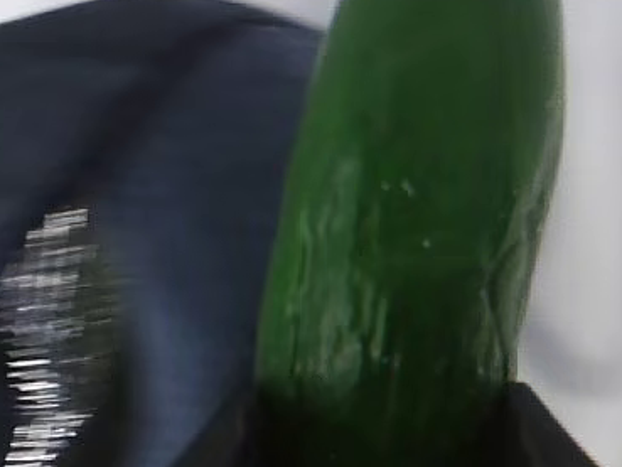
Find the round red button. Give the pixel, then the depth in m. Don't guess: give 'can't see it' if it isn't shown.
can't see it
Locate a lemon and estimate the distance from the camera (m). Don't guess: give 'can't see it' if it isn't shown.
can't see it
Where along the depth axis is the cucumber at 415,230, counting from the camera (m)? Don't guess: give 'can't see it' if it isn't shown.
Roughly 0.097 m.
